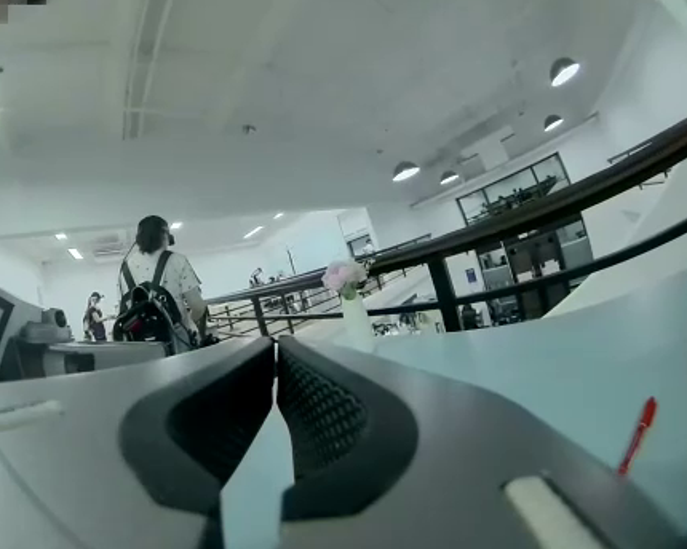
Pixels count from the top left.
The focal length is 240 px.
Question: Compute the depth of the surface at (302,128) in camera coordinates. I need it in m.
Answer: It's roughly 3.762m from the lens.

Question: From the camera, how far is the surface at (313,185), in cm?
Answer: It's 420.2cm away.

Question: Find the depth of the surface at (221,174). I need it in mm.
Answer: About 3077mm from the camera.

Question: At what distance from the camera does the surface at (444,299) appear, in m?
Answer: Somewhere near 0.925m.

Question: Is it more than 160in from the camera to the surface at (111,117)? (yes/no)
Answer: no

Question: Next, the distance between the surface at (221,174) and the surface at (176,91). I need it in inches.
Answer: 54.3in or so.

